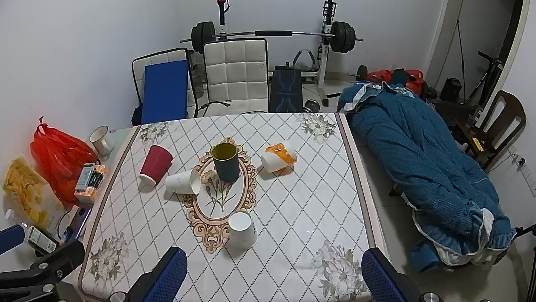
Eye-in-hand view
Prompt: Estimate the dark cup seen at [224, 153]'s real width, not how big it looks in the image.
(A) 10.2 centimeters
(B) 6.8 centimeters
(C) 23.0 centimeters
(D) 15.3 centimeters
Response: (B)

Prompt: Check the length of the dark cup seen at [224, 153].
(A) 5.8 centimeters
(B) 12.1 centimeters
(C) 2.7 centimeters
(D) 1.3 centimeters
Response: (B)

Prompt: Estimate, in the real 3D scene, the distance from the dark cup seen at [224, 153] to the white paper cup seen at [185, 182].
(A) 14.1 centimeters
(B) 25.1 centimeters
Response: (A)

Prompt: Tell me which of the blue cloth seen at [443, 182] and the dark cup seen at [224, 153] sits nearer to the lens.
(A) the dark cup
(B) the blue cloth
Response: (A)

